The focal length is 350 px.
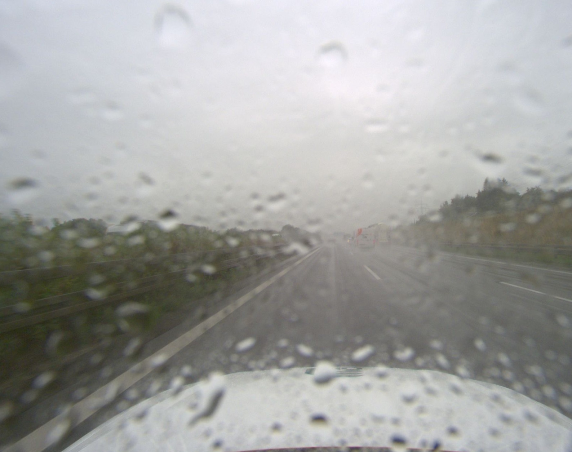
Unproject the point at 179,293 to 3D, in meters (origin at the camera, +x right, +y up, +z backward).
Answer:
(-2.49, -1.62, -8.70)

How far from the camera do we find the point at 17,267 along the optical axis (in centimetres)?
535

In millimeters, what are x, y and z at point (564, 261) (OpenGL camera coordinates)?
(14485, -1830, -16502)

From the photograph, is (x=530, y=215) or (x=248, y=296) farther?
(x=530, y=215)

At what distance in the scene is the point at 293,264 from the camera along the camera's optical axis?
784 inches

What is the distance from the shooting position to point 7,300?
4.80 meters

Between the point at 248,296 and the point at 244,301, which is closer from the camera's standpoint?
the point at 244,301

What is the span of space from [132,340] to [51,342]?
1.31 meters

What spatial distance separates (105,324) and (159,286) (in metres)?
2.14

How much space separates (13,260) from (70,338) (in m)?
1.34

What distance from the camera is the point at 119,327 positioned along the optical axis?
6.23 metres

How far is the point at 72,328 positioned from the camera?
5916 millimetres

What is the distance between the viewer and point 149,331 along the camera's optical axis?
21.8 ft

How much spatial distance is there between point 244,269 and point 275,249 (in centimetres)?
1027

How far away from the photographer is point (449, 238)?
117 ft

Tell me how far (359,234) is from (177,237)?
2775 centimetres

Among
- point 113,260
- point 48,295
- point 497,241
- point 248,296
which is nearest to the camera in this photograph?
point 48,295

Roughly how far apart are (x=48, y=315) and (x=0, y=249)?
41.2 inches

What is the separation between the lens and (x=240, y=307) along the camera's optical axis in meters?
7.96

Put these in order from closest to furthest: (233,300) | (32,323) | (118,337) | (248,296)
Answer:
(32,323), (118,337), (233,300), (248,296)

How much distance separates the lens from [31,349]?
4.99 m

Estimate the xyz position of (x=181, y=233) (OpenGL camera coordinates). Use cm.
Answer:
(-288, -23, -1031)

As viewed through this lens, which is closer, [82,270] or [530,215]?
[82,270]
